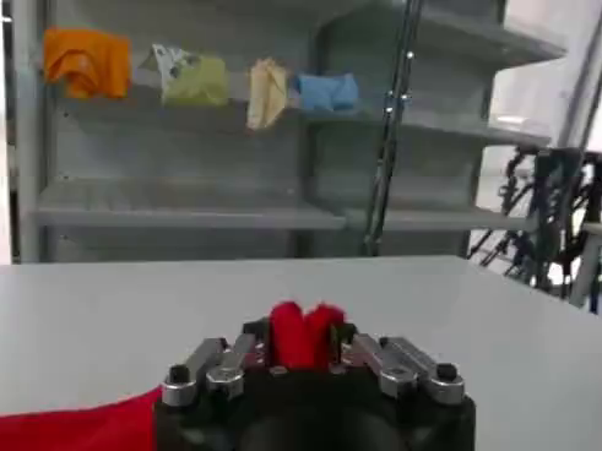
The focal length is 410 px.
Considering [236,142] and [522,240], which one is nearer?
[236,142]

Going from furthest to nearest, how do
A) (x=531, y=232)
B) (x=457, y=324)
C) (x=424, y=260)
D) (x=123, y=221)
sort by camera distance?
(x=531, y=232) → (x=123, y=221) → (x=424, y=260) → (x=457, y=324)

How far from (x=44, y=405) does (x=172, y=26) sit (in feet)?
4.369

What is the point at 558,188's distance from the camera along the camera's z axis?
2.035 m

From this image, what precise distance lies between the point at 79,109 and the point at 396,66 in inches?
38.26

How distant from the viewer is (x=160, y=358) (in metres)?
0.344

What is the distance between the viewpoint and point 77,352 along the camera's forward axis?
0.333 metres

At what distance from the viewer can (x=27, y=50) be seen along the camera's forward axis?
0.893 m

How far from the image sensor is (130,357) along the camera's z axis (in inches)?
13.27

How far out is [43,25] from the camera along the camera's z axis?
3.760ft

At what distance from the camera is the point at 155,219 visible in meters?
1.048

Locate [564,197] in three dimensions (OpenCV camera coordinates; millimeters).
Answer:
(1254, -131, 2003)

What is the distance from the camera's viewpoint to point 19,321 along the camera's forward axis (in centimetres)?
36.1

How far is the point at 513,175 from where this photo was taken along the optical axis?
216.4 centimetres

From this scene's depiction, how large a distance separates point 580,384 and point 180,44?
1384mm

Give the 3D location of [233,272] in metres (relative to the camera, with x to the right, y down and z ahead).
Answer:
(-0.096, 0.066, 0.564)

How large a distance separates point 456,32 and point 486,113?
2.106 feet

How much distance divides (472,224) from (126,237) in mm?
1305

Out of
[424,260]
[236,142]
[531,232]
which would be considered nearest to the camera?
[424,260]

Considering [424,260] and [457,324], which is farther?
[424,260]

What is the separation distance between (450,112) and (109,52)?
150.2 cm

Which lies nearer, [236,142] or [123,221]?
[123,221]

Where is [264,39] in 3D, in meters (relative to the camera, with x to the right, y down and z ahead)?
(-0.135, -0.670, 1.460)
